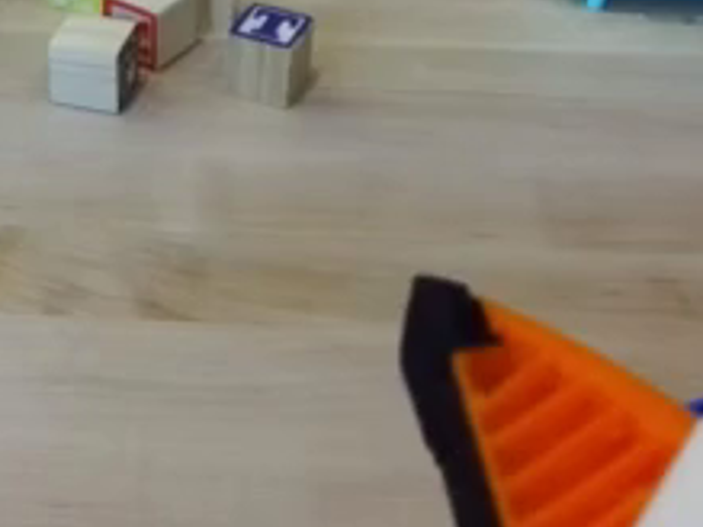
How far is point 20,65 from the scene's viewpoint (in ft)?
1.650

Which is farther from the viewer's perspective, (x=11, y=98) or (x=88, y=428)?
(x=11, y=98)

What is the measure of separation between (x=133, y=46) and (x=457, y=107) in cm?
14.0

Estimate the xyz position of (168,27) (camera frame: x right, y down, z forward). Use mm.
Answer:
(-79, -102, 501)

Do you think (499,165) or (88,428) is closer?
(88,428)

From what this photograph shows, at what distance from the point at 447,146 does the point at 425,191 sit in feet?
0.107

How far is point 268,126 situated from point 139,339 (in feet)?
0.439

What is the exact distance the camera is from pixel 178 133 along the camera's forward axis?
479mm

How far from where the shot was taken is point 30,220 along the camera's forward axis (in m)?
0.428

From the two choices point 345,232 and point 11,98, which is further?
point 11,98

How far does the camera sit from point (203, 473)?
0.354m

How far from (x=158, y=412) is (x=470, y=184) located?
0.555 ft

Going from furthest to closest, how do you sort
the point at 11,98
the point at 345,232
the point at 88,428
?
the point at 11,98 > the point at 345,232 > the point at 88,428

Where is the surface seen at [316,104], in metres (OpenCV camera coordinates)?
(-0.016, -0.068, 0.506)

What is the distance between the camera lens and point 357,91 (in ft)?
1.690

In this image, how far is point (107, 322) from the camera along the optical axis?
39.4cm

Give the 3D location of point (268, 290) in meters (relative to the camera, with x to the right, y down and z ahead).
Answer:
(-0.030, 0.010, 0.416)

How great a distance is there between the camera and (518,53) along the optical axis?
55.4cm

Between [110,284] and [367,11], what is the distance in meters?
0.225

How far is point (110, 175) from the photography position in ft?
1.488

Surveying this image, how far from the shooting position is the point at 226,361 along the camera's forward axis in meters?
0.389

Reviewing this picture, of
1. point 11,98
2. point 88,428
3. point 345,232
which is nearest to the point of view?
point 88,428

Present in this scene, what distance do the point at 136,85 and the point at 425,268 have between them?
0.513 ft
